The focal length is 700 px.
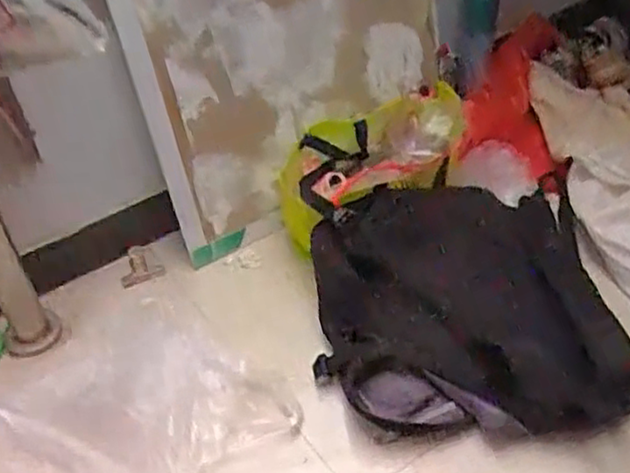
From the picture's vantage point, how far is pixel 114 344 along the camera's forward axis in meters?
1.146

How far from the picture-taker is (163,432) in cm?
102.1

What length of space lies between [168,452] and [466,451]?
1.371 ft

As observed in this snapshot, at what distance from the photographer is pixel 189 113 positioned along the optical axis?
127.2 centimetres

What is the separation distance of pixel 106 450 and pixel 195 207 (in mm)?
483

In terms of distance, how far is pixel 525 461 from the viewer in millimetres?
967

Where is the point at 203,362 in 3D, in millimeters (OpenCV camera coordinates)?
(-178, 202, 1110)

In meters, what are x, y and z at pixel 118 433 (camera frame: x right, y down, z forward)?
(-0.291, 0.293, 1.021)

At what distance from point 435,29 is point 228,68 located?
403mm

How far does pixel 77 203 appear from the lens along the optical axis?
127.0 centimetres

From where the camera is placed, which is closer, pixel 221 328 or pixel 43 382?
pixel 43 382

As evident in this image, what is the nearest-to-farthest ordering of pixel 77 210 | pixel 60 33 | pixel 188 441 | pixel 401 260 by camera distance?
1. pixel 60 33
2. pixel 188 441
3. pixel 401 260
4. pixel 77 210

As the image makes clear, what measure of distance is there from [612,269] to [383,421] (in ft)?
1.478

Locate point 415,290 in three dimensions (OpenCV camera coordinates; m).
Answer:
(0.154, 0.084, 1.096)

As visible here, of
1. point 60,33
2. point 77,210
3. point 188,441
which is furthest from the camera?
point 77,210

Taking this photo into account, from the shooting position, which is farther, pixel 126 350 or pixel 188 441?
pixel 126 350

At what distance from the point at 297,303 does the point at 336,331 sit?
13.4 cm

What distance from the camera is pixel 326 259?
1.136 m

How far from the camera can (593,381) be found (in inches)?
39.08

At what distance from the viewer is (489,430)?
98.9cm

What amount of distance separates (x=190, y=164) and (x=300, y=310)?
1.105 feet

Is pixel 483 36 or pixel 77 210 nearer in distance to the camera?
pixel 77 210

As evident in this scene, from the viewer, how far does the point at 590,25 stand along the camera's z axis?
1.572m
